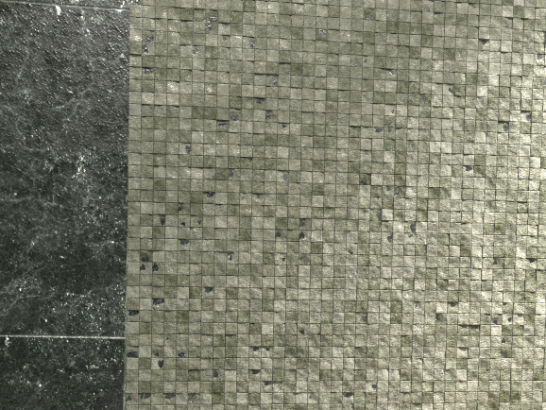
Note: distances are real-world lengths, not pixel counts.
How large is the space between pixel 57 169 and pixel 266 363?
476 mm

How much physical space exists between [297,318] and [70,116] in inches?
19.9

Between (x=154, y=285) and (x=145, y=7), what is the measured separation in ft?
1.53

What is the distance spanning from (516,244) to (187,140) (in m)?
0.60

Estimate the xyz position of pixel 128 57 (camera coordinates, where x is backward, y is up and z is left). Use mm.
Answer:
(-1462, 245, 233)

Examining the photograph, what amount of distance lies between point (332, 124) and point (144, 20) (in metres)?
0.35

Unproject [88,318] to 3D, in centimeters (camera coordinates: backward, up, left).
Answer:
(-147, -19, 31)

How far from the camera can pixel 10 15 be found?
1.47 m

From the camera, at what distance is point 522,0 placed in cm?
144

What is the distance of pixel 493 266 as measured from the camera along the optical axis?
4.74ft

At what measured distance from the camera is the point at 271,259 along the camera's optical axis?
4.77 ft

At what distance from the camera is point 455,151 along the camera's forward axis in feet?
4.73

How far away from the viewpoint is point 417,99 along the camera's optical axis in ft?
4.74

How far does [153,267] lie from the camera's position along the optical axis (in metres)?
1.46

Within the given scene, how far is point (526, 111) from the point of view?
4.72ft

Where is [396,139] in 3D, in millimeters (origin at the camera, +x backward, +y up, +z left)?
(-1447, 116, -216)

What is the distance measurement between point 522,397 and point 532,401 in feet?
0.06

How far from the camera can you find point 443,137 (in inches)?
56.8
